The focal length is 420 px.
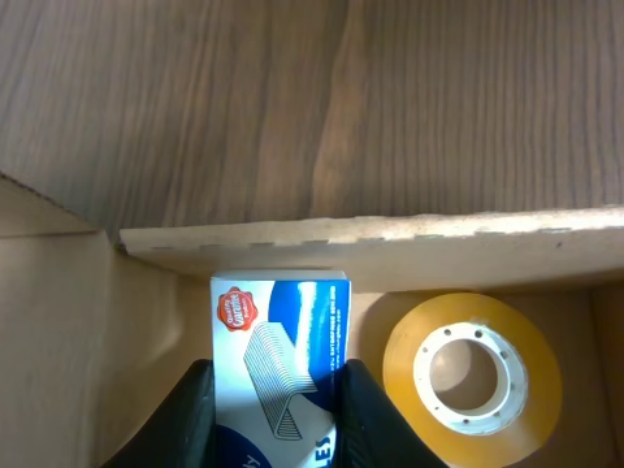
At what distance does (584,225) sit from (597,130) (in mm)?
131

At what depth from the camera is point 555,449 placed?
148mm

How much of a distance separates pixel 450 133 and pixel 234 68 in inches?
4.18

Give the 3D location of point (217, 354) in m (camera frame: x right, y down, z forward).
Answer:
(-0.018, 0.023, 0.079)

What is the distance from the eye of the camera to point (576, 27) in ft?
0.613

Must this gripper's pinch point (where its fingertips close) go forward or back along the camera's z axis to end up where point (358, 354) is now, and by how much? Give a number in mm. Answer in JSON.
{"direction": "forward", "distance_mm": 68}

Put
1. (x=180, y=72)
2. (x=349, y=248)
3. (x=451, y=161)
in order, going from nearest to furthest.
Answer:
(x=349, y=248)
(x=451, y=161)
(x=180, y=72)

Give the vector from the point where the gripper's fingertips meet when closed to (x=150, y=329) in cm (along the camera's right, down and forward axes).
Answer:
(-2.9, -1.1, 0.1)

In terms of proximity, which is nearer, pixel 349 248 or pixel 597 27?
pixel 349 248

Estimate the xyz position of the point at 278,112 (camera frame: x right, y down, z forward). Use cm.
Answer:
(-1.6, -5.7, 19.6)

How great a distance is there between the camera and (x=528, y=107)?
0.182 m

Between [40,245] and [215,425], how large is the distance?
5.2 cm

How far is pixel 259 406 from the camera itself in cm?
7.9

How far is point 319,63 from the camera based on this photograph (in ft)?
0.654

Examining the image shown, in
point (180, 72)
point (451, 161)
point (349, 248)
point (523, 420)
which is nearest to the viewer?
point (349, 248)

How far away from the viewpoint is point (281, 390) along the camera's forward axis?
80 millimetres

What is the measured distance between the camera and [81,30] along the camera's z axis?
22.4 cm

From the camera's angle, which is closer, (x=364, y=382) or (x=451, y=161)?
(x=364, y=382)

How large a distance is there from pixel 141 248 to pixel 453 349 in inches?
4.65

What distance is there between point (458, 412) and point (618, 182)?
10.8 centimetres

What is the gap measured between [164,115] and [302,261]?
0.486 ft

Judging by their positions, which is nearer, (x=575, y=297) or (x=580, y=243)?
(x=580, y=243)

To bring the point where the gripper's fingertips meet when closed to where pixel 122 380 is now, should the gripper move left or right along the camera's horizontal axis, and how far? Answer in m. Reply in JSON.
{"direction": "left", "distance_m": 0.030}

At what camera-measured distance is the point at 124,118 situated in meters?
0.207

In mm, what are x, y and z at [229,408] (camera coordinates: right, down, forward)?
(-16, 33, 79)

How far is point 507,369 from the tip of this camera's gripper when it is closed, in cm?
8.8

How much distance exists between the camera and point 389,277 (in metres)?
0.121
